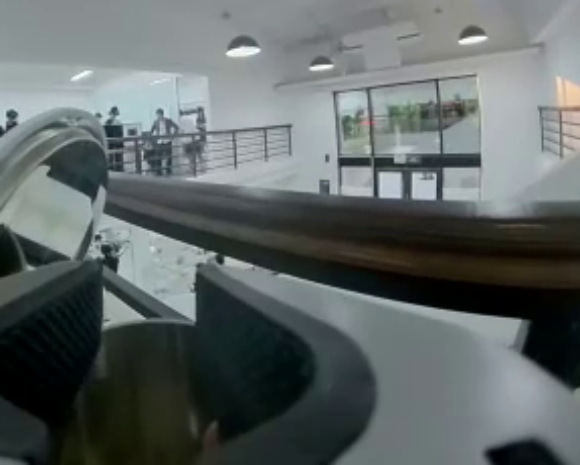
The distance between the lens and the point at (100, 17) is 288 cm.
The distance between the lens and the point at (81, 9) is 264 cm.
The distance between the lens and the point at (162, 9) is 350 cm.
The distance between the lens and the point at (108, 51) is 324 cm.
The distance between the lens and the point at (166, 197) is 39 cm.
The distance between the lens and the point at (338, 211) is 29 cm.
